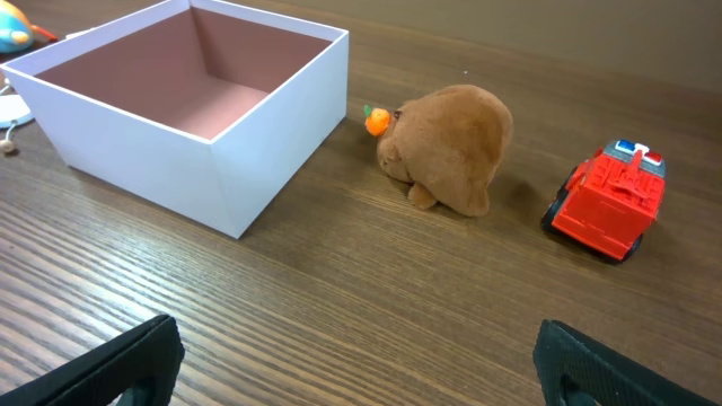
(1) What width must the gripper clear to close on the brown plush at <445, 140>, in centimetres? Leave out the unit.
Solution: 9.3
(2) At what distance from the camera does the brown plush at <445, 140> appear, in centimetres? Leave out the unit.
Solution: 26.8
